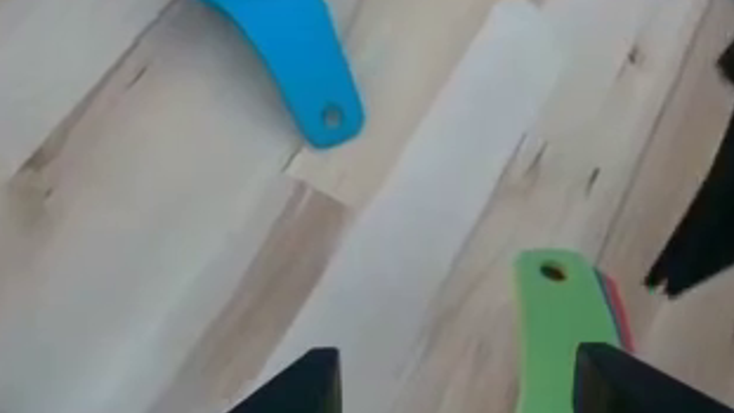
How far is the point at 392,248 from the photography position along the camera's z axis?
1.097 ft

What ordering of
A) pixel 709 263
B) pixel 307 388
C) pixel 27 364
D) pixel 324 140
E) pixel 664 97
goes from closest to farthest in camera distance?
pixel 307 388 → pixel 709 263 → pixel 27 364 → pixel 324 140 → pixel 664 97

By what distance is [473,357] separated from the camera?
0.315 metres

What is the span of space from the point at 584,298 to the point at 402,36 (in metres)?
0.187

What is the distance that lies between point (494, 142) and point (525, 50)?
0.062 metres

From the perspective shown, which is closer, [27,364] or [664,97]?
[27,364]

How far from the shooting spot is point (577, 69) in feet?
1.311

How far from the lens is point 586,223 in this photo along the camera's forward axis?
0.354m

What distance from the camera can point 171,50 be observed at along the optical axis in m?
0.372

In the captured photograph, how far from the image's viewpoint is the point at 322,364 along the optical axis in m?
0.097

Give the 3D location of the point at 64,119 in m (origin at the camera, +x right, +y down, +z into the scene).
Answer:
(-0.134, -0.039, 0.346)

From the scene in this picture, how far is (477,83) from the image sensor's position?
1.266 feet

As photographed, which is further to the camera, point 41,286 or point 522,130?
point 522,130

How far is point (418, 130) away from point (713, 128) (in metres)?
0.156

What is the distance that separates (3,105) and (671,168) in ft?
1.033

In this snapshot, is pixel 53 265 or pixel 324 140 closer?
pixel 53 265

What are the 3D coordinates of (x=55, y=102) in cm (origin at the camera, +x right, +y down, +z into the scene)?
(-14.0, -4.6, 35.0)

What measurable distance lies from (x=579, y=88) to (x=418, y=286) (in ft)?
0.474

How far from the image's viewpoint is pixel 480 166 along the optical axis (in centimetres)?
36.2

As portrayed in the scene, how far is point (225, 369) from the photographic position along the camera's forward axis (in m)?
0.298

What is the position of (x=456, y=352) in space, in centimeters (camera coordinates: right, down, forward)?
(3.7, 6.1, 31.4)

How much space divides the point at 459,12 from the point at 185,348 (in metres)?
0.225

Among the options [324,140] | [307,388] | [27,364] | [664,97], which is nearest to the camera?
[307,388]
